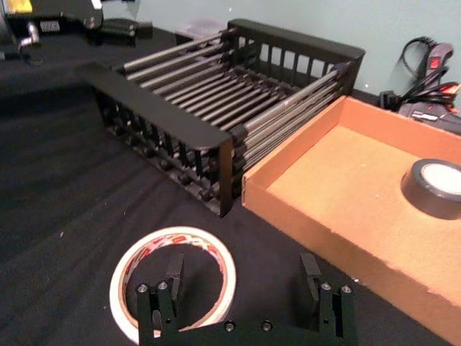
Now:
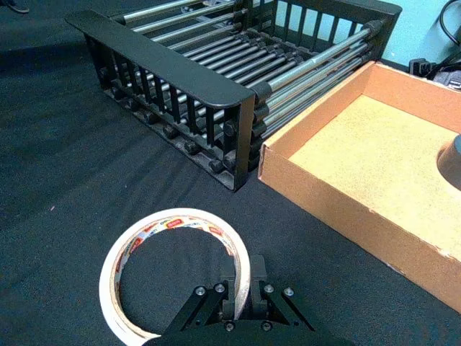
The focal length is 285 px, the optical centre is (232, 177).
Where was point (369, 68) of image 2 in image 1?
[341, 103]
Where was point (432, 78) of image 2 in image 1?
[398, 109]
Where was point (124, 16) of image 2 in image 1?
[125, 66]
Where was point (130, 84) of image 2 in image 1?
[129, 122]
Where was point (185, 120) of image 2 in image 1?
[178, 154]
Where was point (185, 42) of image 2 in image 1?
[181, 80]
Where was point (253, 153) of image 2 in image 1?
[236, 184]
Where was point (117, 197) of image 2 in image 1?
[118, 224]
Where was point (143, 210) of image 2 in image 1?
[141, 233]
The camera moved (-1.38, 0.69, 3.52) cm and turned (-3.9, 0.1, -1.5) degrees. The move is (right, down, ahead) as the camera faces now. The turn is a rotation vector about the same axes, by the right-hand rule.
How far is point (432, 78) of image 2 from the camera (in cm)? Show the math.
Same point in image 1: (398, 109)
Lens distortion: small
Corrected for the turn = (398, 109) rotated by (3.9, -0.1, 1.5) degrees = (402, 93)
Shift in x = 402 - 432 = -30 px
Pixels from centre = 402 - 232 = 170 px
Depth = (focal length * move right - pixels from centre * move ahead) / shift = (285 * (-1.38) - 170 * 3.52) / (-30) = (-393.3 - 598.4) / (-30) = -991.7 / (-30) = 33.1 cm
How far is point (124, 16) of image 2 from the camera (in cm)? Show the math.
Same point in image 1: (125, 66)
Lens distortion: small
Corrected for the turn = (125, 66) rotated by (3.9, -0.1, 1.5) degrees = (125, 40)
Shift in y = 40 - 16 = 24 px
Pixels from centre = 40 - 177 = -137 px
Depth = (focal length * move down - pixels from centre * move ahead) / shift = (285 * 0.69 - (-137) * 3.52) / 24 = (196.65 - (-482.24)) / 24 = 678.89 / 24 = 28.3 cm
